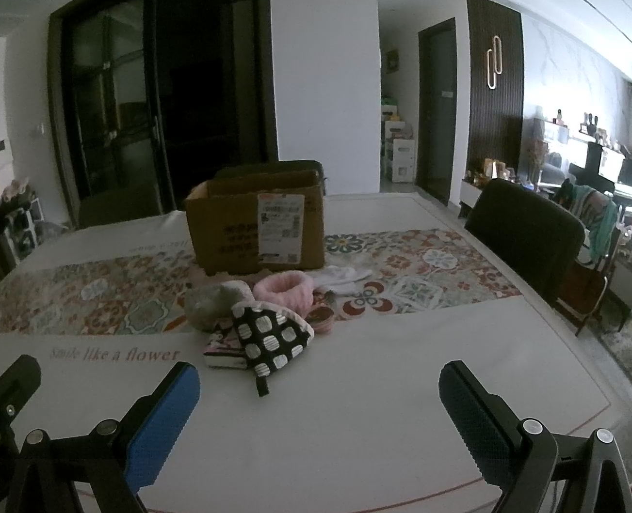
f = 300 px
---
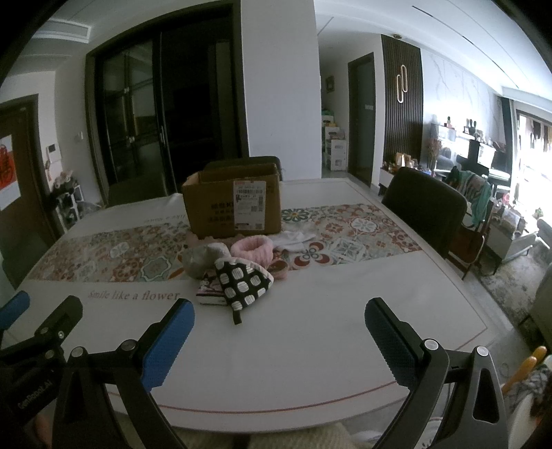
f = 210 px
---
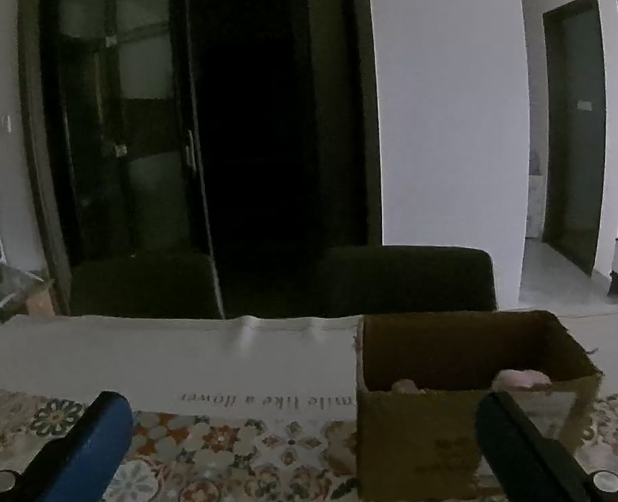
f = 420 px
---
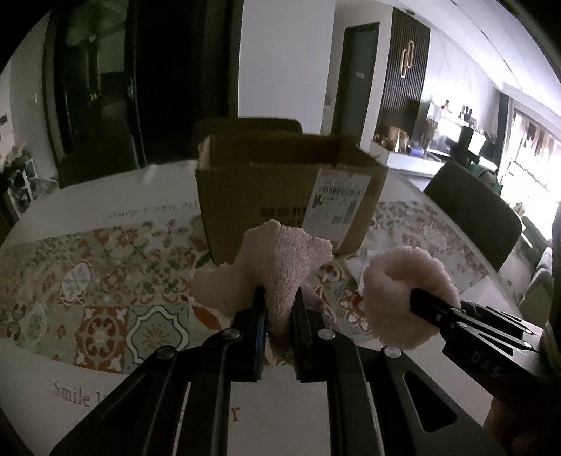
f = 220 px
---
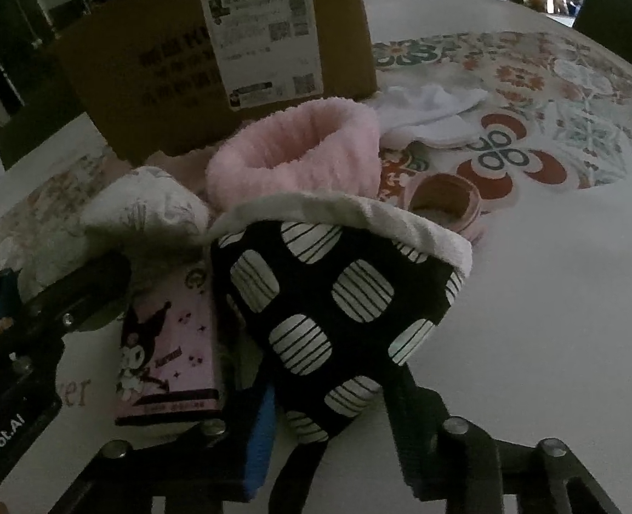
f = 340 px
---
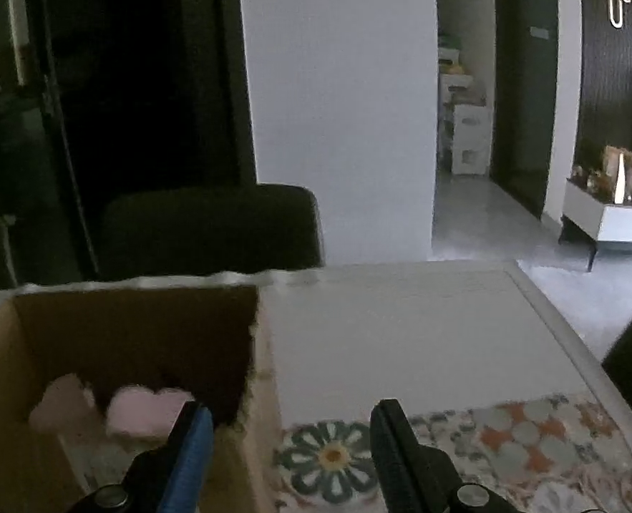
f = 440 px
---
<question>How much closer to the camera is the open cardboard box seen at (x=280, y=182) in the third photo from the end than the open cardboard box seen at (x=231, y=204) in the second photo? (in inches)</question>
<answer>10.3</answer>
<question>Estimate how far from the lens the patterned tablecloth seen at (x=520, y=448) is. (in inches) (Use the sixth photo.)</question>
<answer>13.5</answer>
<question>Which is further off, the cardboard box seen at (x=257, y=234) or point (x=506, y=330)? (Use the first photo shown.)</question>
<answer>cardboard box seen at (x=257, y=234)</answer>
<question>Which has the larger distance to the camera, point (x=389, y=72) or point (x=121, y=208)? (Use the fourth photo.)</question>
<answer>point (x=389, y=72)</answer>
